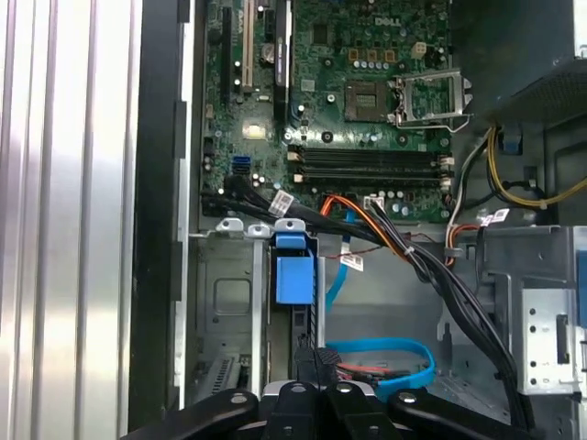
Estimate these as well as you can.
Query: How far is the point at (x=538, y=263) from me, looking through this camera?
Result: Roughly 24.3 centimeters.
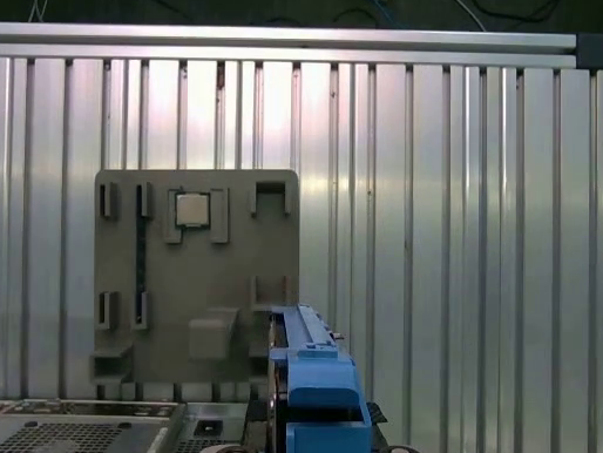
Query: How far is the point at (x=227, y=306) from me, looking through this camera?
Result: Roughly 47.0 centimeters.
